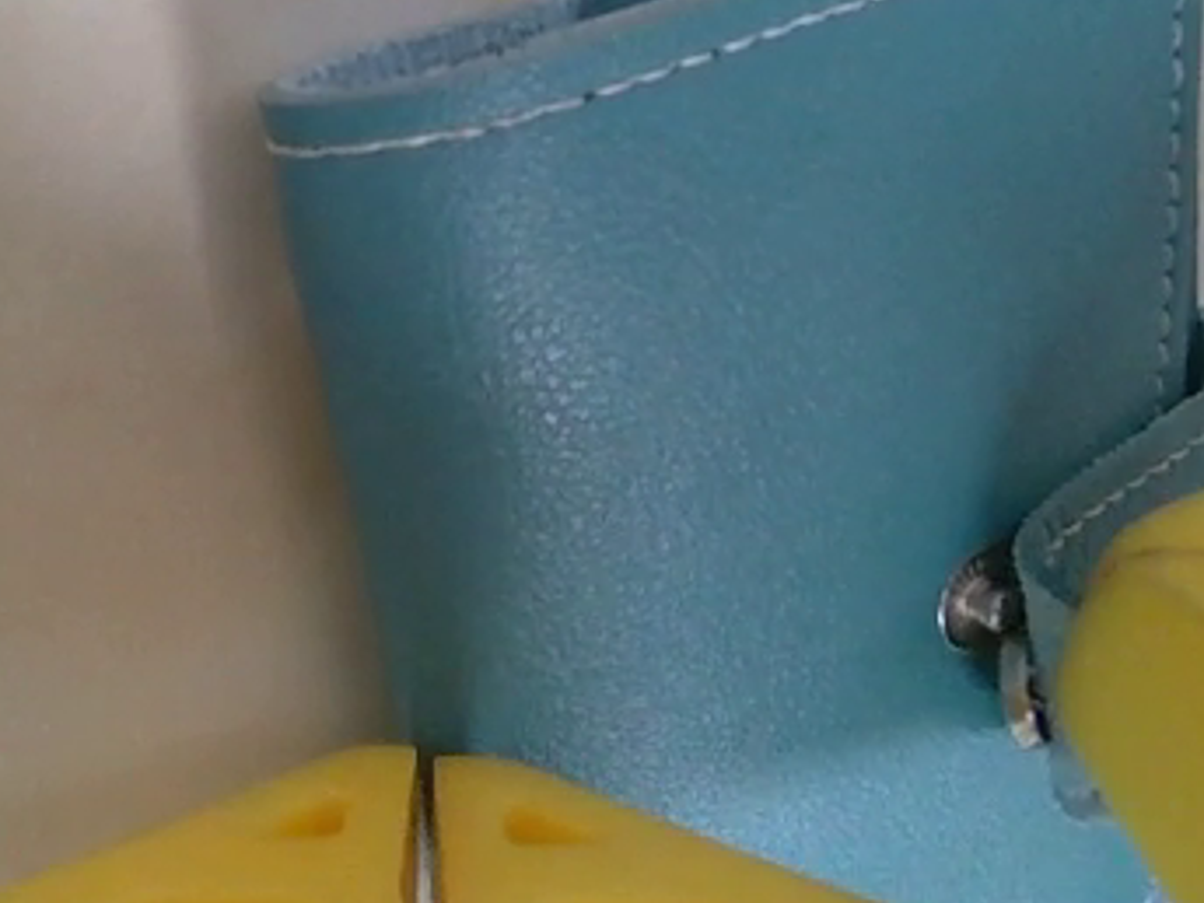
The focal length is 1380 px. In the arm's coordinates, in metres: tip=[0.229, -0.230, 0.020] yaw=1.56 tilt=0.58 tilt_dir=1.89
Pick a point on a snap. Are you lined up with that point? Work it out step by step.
Snap: at (967, 607)
Going straight down, the gripper lands at: (372, 760)
Error right in the picture ≈ 0.043 m
Error up in the picture ≈ 0.008 m
Picture right, in the arm's axes = (cos(yaw), sin(yaw)) = (cos(1.56), sin(1.56)) = (0.011, 1.000)
Picture up, in the arm's axes = (-sin(yaw), cos(yaw)) = (-1.000, 0.011)
Move = error right × picture right + error up × picture up = 0.043 × (0.011, 1.000) + 0.008 × (-1.000, 0.011) = (-0.008, 0.043) m
Goal = tip + move = (0.229, -0.230) + (-0.008, 0.043) = (0.221, -0.187) m
Length of the move = √((-0.008)² + 0.043²) = 0.044 m
Lined up (within 0.02 m)? 0.044 ≥ 0.02, so no
